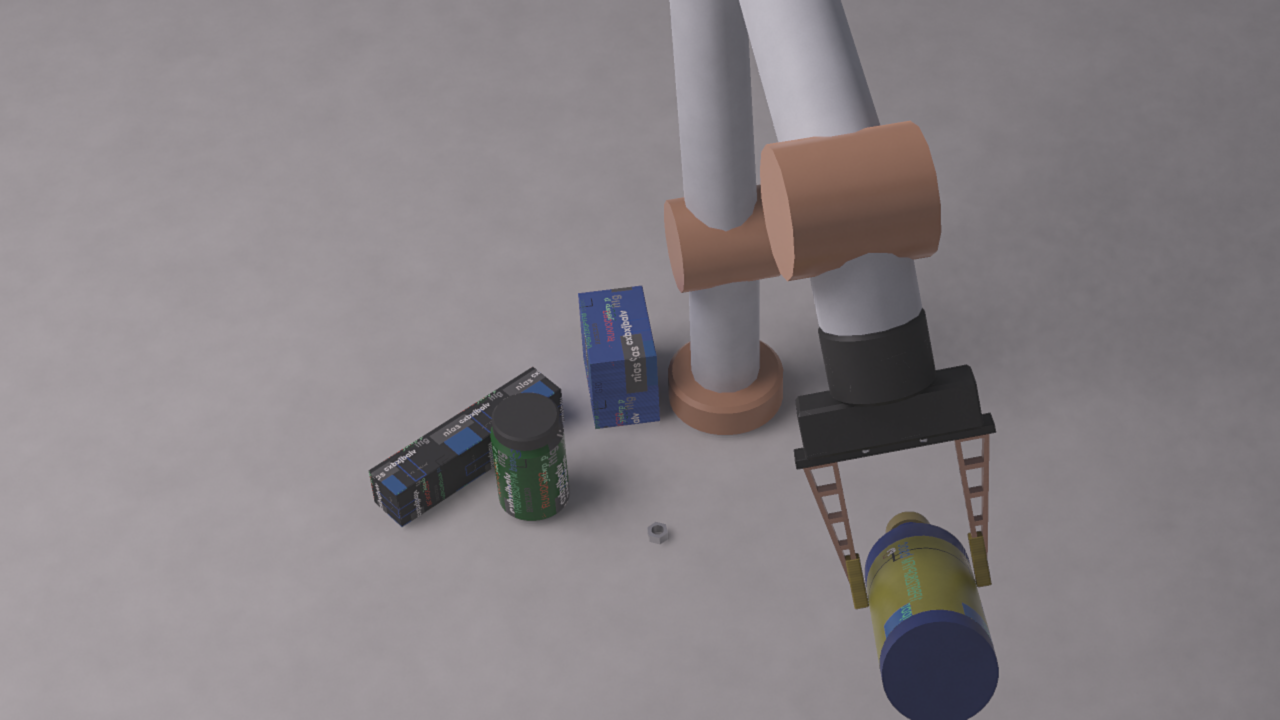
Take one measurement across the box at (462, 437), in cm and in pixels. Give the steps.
True size ≈ 5.6 cm
Edges: (450, 418), (485, 472)
Size in pixels = √((485 - 450)² + (472 - 418)²) = 64 px
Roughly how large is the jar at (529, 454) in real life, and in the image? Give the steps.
True size ≈ 11.1 cm
Edges: (523, 393), (536, 520)
Size in pixels = √((536 - 523)² + (520 - 393)²) = 128 px
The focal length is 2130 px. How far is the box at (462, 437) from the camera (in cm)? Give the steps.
Distance = focal length · true size / size in pixels = 2130 · 5.6 / 64 = 186.4 cm
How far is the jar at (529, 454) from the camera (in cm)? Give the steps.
Distance = focal length · true size / size in pixels = 2130 · 11.1 / 128 = 184.7 cm
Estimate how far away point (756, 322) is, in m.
1.81
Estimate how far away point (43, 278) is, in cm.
204.7
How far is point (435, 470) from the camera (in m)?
1.79
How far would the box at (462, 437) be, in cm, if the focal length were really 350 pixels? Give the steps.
Distance = focal length · true size / size in pixels = 350 · 5.6 / 64 = 30.6 cm
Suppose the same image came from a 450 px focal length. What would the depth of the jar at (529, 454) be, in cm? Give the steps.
Distance = focal length · true size / size in pixels = 450 · 11.1 / 128 = 39.0 cm
